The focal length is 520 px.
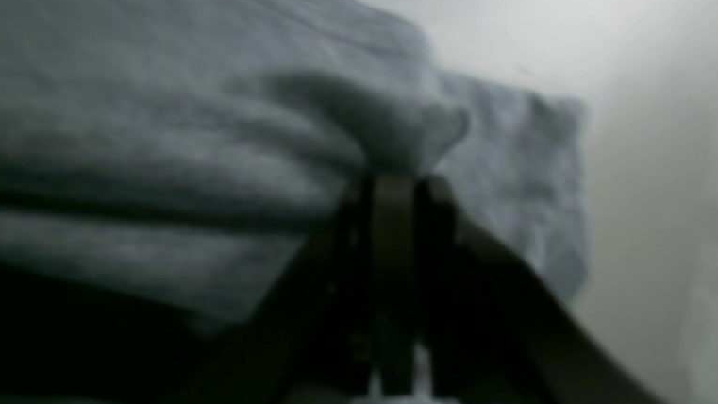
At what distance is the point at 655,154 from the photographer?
0.758 ft

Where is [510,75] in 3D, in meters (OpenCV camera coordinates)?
(0.060, -0.049, 0.202)

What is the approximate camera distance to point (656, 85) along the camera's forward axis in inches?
9.17

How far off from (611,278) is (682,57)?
11.3 cm

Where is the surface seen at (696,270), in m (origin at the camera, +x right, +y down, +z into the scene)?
(0.168, 0.034, 0.238)

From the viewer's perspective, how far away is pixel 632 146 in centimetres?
22.7

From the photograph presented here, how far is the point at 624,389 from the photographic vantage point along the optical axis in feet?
0.19

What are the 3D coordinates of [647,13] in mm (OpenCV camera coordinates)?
(133, -86, 233)

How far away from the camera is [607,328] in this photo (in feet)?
0.72

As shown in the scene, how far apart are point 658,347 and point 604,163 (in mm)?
95

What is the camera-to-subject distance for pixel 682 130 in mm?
237

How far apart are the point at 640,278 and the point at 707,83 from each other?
0.339 ft

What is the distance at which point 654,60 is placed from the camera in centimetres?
23.3

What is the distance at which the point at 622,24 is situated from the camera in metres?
0.23

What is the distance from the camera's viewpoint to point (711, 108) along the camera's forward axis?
243mm

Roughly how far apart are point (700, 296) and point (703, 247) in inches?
0.98

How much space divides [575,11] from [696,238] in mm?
125
